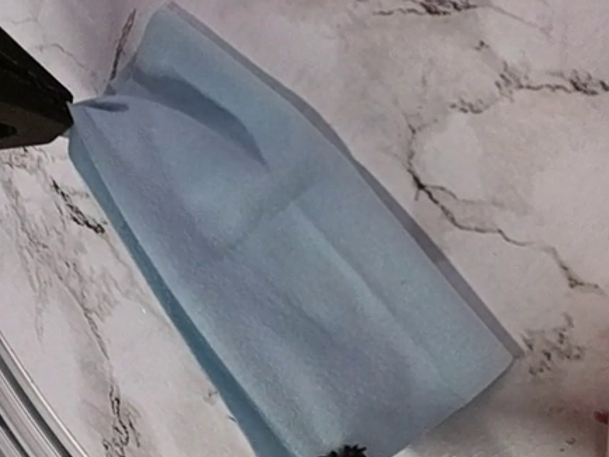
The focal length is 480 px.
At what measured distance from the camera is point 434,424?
0.365 feet

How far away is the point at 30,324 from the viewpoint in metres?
0.163

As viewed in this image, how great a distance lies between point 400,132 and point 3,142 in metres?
0.102

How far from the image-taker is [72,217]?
15.1cm

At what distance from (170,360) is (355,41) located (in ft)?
0.345

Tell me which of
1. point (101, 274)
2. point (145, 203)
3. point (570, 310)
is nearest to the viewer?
point (570, 310)

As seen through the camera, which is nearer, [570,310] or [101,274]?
[570,310]

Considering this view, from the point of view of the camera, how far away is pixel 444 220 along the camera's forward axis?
0.364ft

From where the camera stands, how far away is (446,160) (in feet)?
0.360

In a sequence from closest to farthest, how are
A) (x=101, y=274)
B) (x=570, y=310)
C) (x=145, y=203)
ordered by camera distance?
(x=570, y=310), (x=145, y=203), (x=101, y=274)

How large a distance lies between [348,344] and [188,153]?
64 mm

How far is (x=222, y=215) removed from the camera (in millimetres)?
121

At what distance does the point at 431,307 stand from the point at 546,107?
0.055 meters

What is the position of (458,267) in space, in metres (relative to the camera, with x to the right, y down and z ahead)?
(0.036, 0.009, 0.110)

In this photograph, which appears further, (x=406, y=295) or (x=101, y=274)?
(x=101, y=274)

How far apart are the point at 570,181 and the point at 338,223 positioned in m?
0.056

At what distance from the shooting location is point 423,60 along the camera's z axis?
0.110 m

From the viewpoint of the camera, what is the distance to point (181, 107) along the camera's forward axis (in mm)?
129

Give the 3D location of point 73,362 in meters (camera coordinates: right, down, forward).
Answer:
(-0.083, 0.047, 0.155)

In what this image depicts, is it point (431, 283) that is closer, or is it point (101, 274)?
point (431, 283)

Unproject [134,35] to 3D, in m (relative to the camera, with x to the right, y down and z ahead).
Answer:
(-0.054, -0.060, 0.139)

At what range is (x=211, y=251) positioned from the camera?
120 mm

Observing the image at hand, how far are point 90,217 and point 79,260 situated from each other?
0.050 feet
